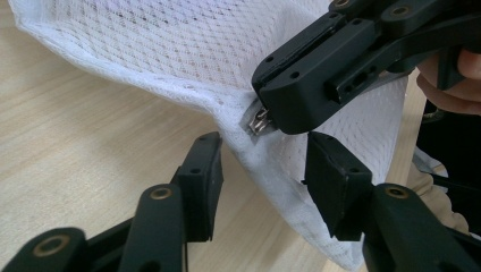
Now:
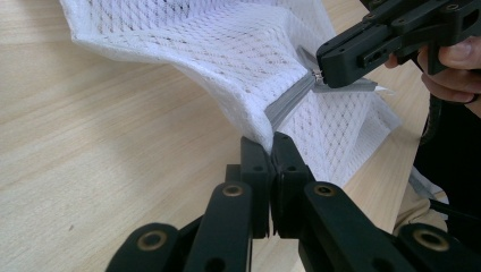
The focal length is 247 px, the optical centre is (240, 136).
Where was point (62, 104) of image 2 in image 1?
[20, 101]
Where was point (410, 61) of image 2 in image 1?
hidden
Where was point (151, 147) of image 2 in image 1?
[130, 143]
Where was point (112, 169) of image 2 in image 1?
[85, 171]
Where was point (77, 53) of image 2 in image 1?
[35, 41]
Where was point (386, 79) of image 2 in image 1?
hidden
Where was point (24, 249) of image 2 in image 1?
out of view
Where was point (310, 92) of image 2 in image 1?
moved
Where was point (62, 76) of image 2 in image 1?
[18, 68]
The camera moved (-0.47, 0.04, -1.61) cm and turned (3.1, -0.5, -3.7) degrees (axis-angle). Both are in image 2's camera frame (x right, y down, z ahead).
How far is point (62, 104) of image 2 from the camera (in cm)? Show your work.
In image 1: (20, 101)
Lens distortion: small
Without the rotation = (20, 101) rotated by (-3.1, 0.5, 3.7) degrees = (28, 101)
Parallax in x = 28 - 62 = -34 px
Pixels from centre = 28 - 240 = -212 px
Depth = (focal length × move right - pixels from centre × move ahead) / parallax = (247 × (-0.47) - (-212) × (-1.61)) / (-34) = (-116.09 - 341.32) / (-34) = -457.41 / (-34) = 13.5 cm
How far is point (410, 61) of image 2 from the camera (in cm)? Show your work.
In image 1: hidden, so can't triangulate
Estimated depth ≈ 46.4 cm
